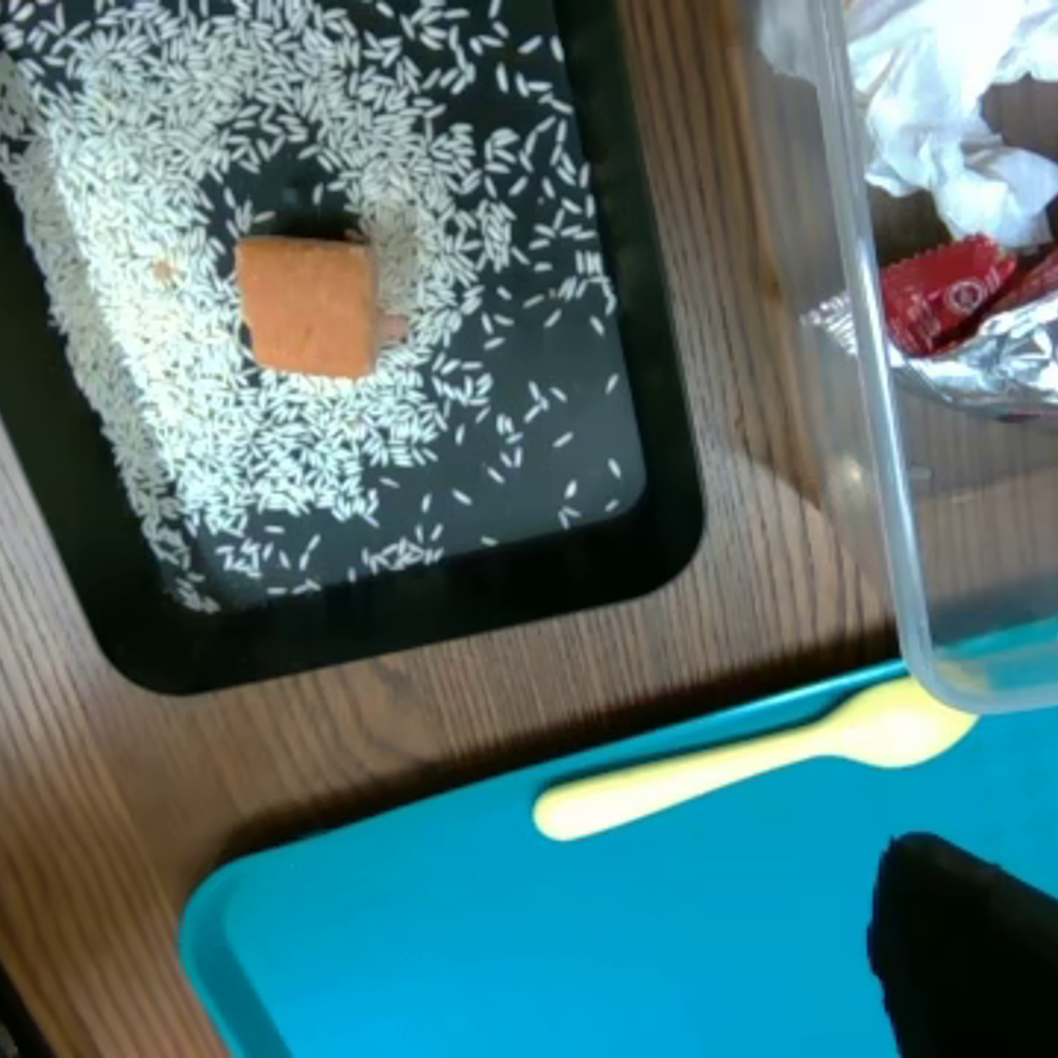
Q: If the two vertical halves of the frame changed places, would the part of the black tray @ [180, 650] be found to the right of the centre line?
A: yes
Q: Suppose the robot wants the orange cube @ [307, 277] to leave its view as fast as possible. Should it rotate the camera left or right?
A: right
